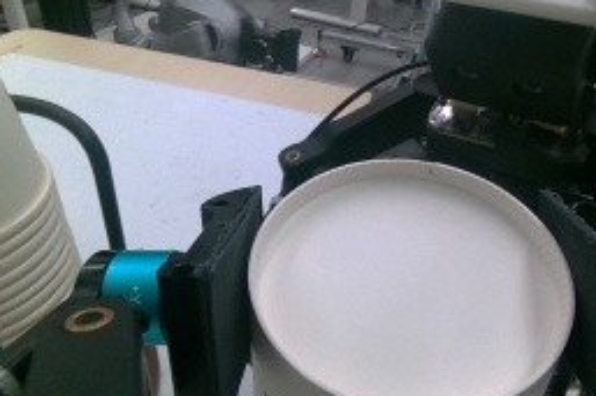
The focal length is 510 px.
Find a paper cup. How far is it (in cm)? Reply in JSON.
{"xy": [411, 295], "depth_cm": 8.3}
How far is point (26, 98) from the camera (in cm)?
18.8
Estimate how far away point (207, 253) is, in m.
0.077
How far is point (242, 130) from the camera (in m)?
0.454
